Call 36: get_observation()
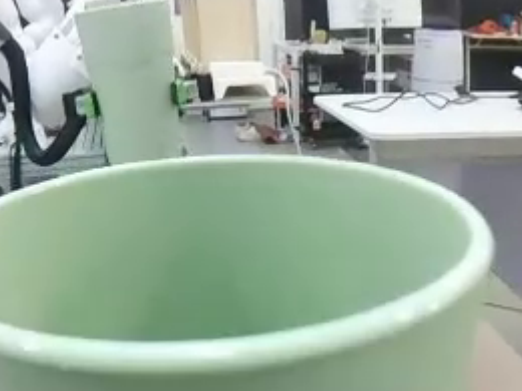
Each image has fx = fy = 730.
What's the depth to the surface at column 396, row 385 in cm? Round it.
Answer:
7 centimeters.
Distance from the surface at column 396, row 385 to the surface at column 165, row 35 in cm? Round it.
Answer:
60 centimeters.
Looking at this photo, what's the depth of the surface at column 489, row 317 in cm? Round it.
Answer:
275 centimeters.
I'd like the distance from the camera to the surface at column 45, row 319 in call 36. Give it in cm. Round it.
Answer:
11 centimeters.
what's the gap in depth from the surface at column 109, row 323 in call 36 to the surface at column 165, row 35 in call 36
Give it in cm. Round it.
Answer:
51 centimeters.
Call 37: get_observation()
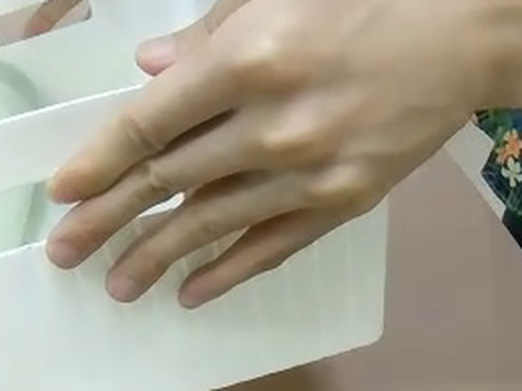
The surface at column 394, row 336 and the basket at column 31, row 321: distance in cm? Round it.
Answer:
33 centimeters.
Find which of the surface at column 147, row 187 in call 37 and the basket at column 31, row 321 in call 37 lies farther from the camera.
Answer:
The basket at column 31, row 321 in call 37.
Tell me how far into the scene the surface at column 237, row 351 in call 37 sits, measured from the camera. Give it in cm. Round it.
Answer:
32 centimeters.
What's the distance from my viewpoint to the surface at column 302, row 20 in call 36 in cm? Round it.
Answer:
642 centimeters.
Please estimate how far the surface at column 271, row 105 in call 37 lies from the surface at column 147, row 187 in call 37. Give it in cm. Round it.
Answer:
5 centimeters.
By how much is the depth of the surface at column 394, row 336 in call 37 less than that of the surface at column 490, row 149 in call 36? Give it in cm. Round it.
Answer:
132 centimeters.
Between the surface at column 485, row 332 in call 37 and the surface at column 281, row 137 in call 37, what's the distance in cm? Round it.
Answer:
40 centimeters.
